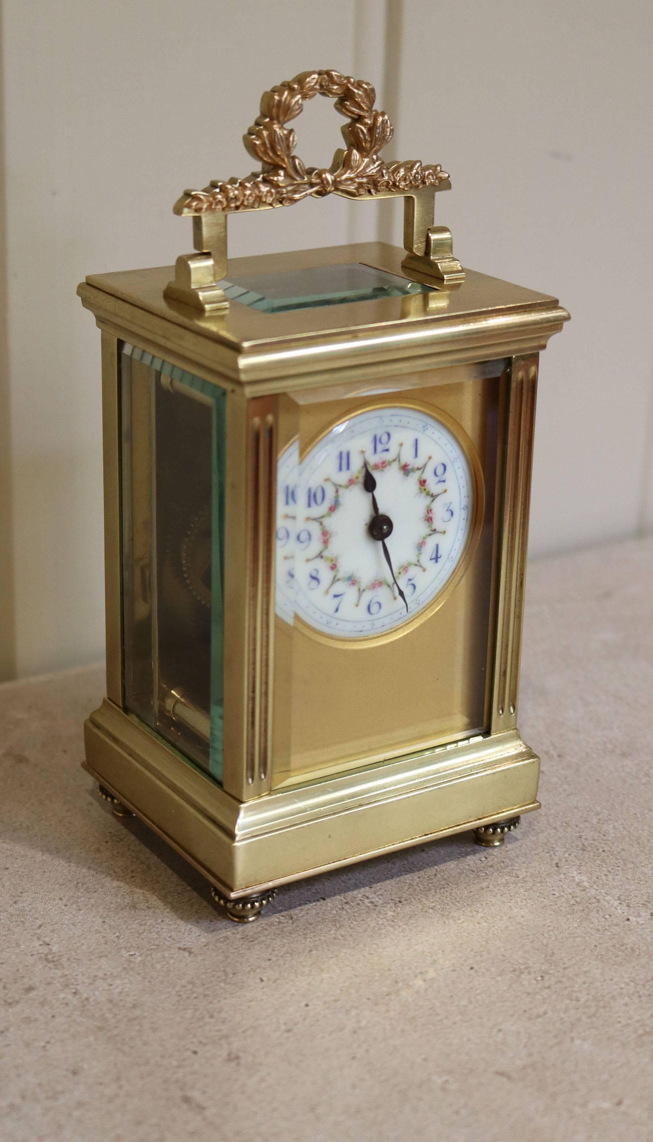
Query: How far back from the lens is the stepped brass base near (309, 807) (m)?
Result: 0.398 m
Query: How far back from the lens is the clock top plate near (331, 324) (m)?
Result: 0.374 m
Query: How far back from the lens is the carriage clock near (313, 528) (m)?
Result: 0.387 m
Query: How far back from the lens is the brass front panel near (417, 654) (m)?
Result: 0.408 m
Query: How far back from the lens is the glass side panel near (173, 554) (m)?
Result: 0.405 m
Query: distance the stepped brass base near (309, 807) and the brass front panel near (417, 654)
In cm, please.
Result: 3.5 cm
